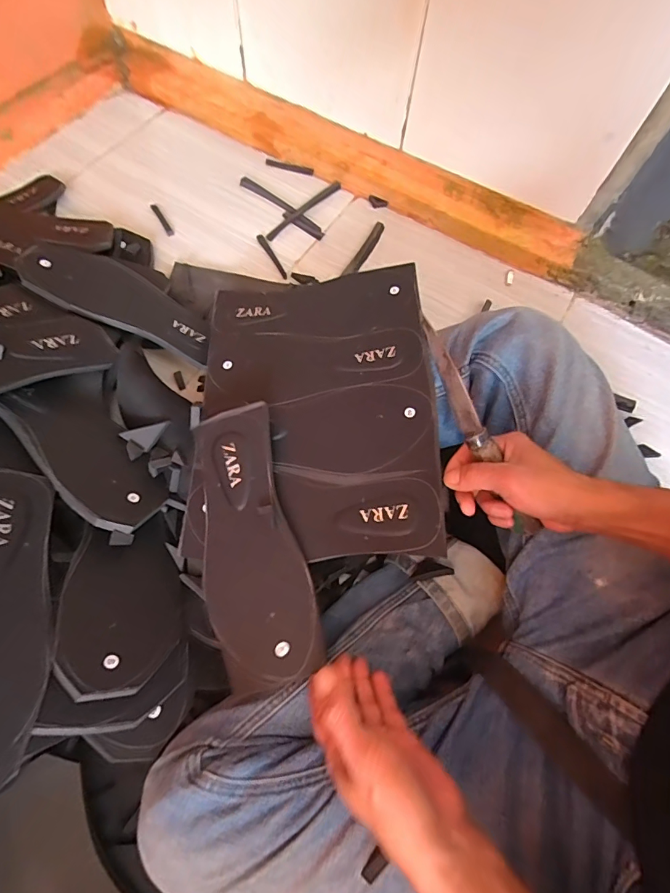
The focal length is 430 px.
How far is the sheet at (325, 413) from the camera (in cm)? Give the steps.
Endpoints: (325, 281), (323, 560)
Real span: about 30.9 cm
Span in the image = sqrt((325 - 323)^2 + (560 - 281)^2) = 279 px
Depth = focal length * real span / span in the image = 430 * 30.9 / 279 = 47.6 cm
